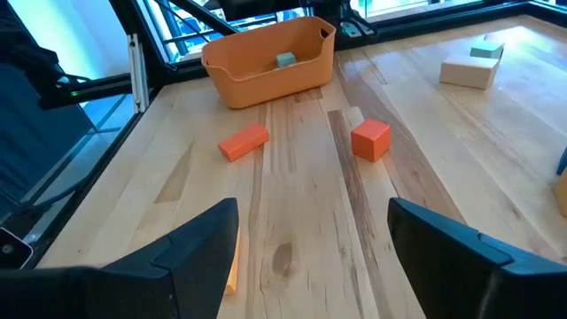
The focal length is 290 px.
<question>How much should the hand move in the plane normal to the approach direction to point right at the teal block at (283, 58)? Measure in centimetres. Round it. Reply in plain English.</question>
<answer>Go 2 centimetres left and 4 centimetres up.</answer>
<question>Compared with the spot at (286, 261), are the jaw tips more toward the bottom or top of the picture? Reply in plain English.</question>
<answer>The jaw tips are closer to the top edge than the spot at (286, 261).</answer>
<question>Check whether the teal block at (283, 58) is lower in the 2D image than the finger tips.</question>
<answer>No.</answer>
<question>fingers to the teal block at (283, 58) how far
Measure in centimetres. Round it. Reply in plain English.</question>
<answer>It measures 44 centimetres.</answer>
